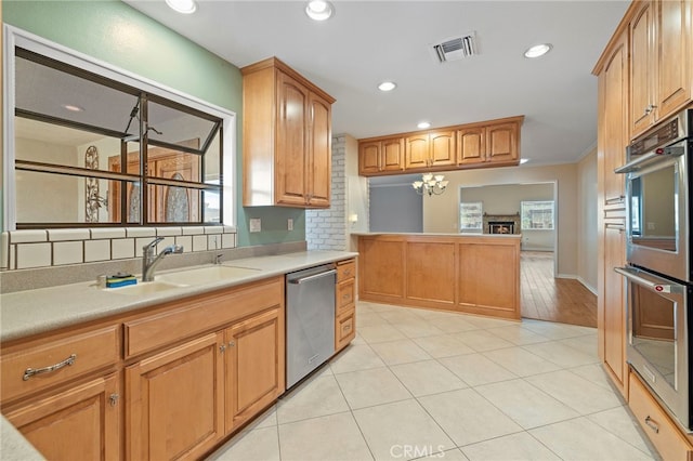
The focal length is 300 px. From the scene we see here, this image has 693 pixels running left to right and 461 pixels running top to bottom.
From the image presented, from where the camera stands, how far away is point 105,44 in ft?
5.38

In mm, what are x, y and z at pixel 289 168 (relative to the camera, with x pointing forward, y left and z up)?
(2512, 482, 528)

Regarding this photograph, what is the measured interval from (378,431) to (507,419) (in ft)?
2.65

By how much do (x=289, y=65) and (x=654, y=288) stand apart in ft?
8.80

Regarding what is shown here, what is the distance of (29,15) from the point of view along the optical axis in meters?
1.37

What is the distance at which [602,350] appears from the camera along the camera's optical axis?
7.55ft

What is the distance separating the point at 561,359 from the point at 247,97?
351 centimetres

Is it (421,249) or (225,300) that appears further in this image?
(421,249)

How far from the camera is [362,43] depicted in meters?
2.12

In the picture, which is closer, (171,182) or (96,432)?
(96,432)

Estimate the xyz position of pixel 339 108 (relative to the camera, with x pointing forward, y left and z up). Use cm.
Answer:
(333, 8, 137)

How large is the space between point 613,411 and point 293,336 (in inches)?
83.0

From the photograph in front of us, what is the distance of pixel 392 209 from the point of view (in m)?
10.1

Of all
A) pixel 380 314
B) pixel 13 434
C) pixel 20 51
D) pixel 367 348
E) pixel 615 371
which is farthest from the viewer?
pixel 380 314

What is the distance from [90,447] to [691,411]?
7.68 feet

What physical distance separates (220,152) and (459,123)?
2896 mm

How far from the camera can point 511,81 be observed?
2.66 m

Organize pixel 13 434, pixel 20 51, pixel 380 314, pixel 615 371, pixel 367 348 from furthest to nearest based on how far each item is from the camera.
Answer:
pixel 380 314 > pixel 367 348 > pixel 615 371 > pixel 20 51 > pixel 13 434

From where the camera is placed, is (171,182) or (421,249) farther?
(421,249)

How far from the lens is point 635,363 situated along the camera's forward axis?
169 cm

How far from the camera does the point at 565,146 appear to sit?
503 centimetres

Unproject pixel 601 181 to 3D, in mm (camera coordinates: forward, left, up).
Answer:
(2305, -1985, 383)

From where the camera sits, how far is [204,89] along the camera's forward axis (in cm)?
218
